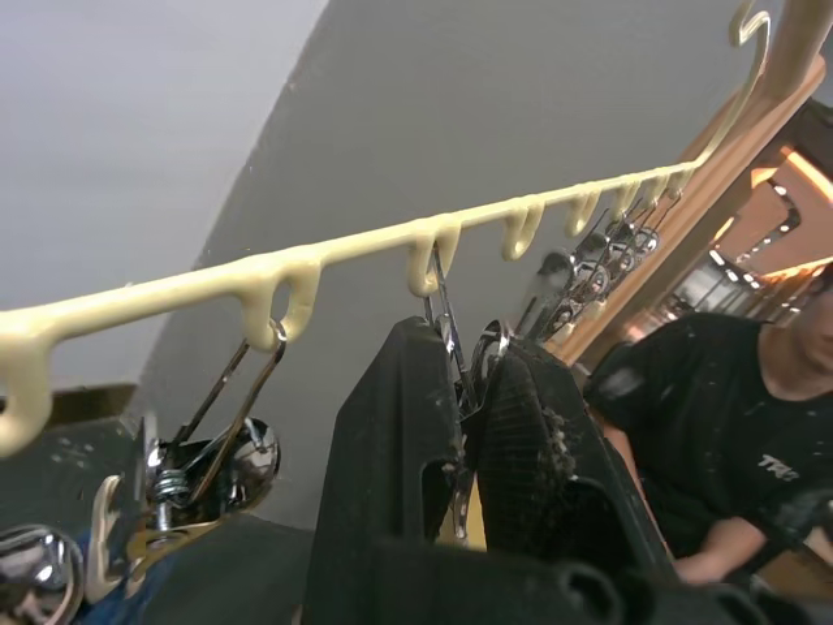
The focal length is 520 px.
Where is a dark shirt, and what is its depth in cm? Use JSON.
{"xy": [724, 449], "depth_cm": 86.9}
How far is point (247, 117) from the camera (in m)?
0.868
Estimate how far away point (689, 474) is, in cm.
89.4
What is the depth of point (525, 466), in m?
0.072
